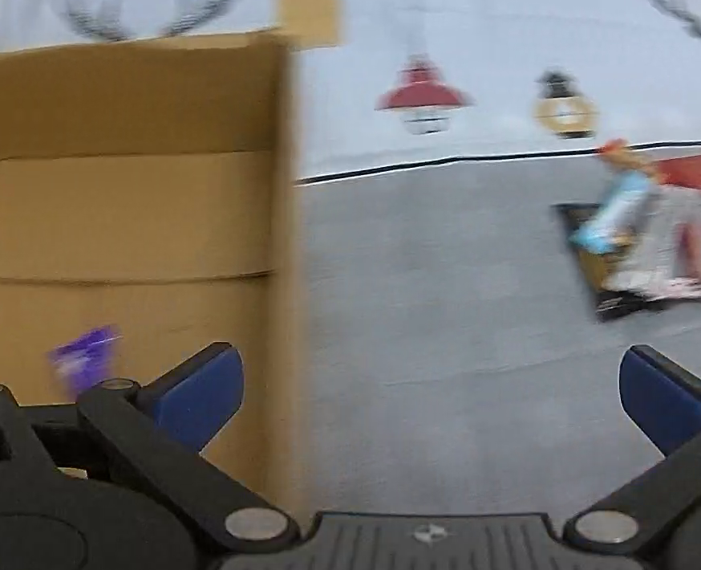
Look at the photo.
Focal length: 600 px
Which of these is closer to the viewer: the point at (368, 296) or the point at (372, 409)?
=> The point at (372, 409).
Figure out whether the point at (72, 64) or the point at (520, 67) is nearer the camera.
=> The point at (72, 64).
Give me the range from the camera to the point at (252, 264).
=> 39 cm.
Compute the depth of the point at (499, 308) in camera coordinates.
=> 40 cm.
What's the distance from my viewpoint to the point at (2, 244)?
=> 39 cm.
